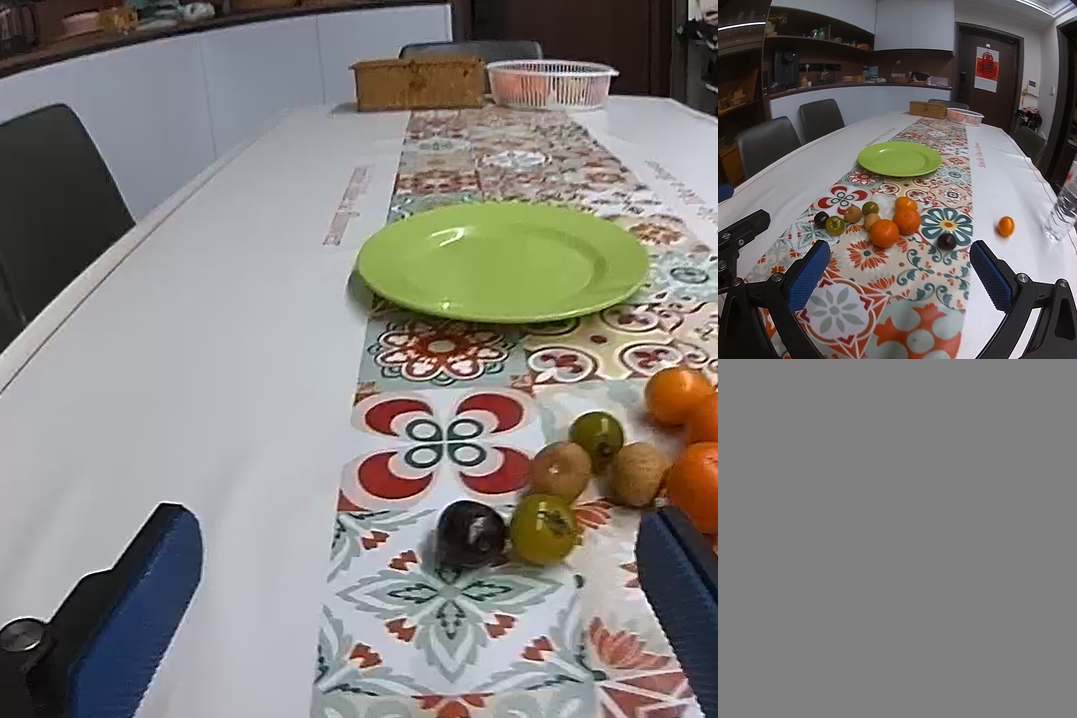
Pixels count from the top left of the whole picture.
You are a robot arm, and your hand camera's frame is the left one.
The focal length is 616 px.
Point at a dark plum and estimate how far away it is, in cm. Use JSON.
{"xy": [471, 533], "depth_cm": 22.6}
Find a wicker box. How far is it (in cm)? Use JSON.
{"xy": [419, 82], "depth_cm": 110.1}
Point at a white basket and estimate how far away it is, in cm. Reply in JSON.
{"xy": [551, 82], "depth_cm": 104.6}
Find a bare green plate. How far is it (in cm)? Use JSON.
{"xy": [503, 264], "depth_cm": 46.8}
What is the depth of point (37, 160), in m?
0.95
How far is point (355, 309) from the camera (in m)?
0.43
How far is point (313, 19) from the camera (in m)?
1.86
